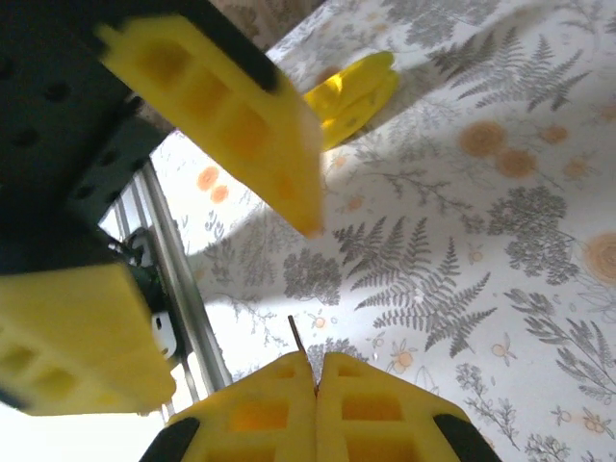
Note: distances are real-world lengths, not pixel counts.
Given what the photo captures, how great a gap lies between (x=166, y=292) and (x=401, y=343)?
277 millimetres

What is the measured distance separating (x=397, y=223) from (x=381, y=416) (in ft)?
0.932

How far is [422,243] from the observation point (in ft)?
1.075

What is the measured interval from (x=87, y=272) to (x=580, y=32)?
444 mm

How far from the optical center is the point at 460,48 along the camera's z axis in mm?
403

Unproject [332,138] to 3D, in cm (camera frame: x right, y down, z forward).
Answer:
(2.3, -10.0, 40.6)

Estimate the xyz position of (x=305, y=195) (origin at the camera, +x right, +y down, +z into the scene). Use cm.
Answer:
(-0.1, -0.9, 9.2)

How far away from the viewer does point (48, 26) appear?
8.7 cm

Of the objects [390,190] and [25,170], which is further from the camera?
[390,190]

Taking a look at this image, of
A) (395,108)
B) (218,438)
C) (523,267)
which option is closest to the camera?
(218,438)

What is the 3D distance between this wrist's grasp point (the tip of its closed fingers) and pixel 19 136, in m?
0.101

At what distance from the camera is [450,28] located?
1.386ft

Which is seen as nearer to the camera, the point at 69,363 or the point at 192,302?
the point at 69,363

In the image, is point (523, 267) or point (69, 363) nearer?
point (69, 363)

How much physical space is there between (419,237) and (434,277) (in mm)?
40

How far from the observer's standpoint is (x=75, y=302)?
0.114 metres

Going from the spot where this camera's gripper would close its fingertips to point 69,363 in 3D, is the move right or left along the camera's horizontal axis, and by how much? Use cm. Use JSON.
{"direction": "left", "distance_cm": 6.5}

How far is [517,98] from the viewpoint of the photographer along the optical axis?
34.7 centimetres

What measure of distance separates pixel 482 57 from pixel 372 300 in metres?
0.278

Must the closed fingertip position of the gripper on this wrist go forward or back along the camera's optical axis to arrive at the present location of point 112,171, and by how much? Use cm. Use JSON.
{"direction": "forward", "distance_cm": 4.3}

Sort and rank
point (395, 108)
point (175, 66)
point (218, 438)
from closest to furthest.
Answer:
point (218, 438), point (175, 66), point (395, 108)

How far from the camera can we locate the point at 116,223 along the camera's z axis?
54.4 cm

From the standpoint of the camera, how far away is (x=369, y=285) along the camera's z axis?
332 mm

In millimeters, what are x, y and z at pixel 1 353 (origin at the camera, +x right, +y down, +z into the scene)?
(-80, 32, 96)

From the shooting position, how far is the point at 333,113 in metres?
0.385

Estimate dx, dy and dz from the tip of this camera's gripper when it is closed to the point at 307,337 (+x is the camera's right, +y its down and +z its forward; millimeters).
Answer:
(-4, 60, 243)

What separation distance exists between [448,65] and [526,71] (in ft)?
0.257
